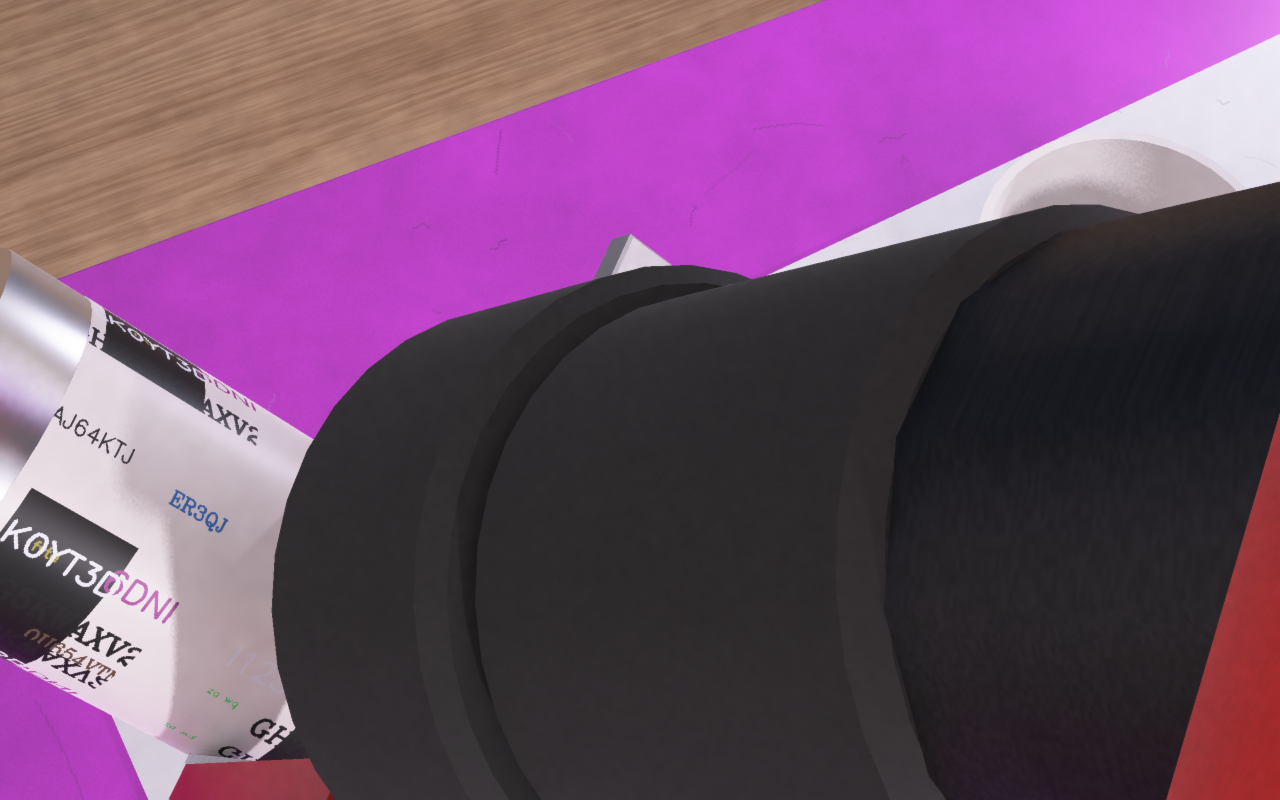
* **depth of the spot at pixel (243, 587):** 32 cm.
* **depth reading for the spot at pixel (1026, 43):** 73 cm.
* **the spot at pixel (1020, 170) distance from viewpoint:** 60 cm.
* **the spot at pixel (816, 473)/the spot at pixel (1171, 204) closer to camera:** The spot at pixel (816, 473).
* **viewer distance to the spot at pixel (837, 197):** 70 cm.
